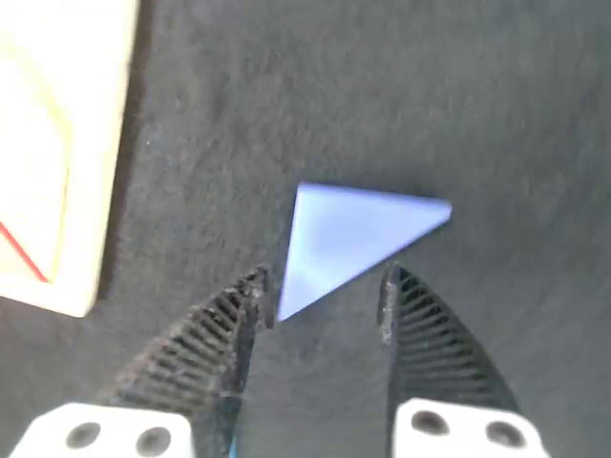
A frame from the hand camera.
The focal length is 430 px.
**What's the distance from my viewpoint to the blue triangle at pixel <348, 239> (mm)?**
139 millimetres.

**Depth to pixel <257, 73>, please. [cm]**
12.6 centimetres.

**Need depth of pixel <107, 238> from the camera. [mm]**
146 millimetres.

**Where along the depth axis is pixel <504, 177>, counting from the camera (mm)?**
140 millimetres.

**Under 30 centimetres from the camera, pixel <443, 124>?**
Yes.

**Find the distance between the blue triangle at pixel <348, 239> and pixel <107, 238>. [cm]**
8.1 centimetres.

